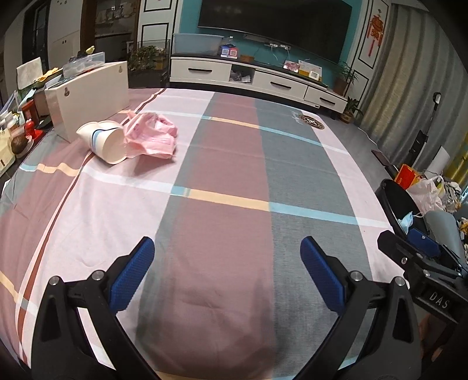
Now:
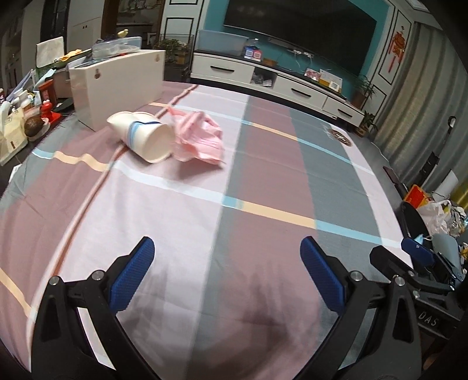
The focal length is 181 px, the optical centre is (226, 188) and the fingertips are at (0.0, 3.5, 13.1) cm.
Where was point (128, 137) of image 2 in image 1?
[92, 144]
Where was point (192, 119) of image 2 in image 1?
[138, 120]
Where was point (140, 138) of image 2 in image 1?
[100, 143]
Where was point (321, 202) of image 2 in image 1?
[280, 185]
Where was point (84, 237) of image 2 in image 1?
[57, 230]
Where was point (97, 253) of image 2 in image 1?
[67, 242]
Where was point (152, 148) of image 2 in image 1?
[111, 151]
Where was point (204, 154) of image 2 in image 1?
[152, 150]
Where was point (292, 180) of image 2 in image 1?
[247, 166]
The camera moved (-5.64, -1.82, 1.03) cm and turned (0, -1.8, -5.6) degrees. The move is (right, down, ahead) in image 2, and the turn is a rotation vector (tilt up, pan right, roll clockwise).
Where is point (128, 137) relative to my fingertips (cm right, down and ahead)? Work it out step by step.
Match in image 1: (92, 144)
Lens distortion: too large to triangulate
Depth ~ 19.5 cm
Right of the camera ~ -12.3 cm
Down from the camera ~ -6.3 cm
From the fingertips = (right, down, depth) - fingertips = (-12.3, -6.3, 19.5) - (0.0, 3.5, 13.1) = (-12.3, -9.8, 6.4) cm
Between the fingers? no
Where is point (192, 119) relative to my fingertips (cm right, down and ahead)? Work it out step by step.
Match in image 1: (138, 120)
Lens distortion: too large to triangulate
Depth ~ 18.4 cm
Right of the camera ~ -3.7 cm
Down from the camera ~ -7.5 cm
From the fingertips = (right, down, depth) - fingertips = (-3.7, -7.5, 18.4) - (0.0, 3.5, 13.1) = (-3.7, -11.0, 5.3) cm
Between the fingers? no
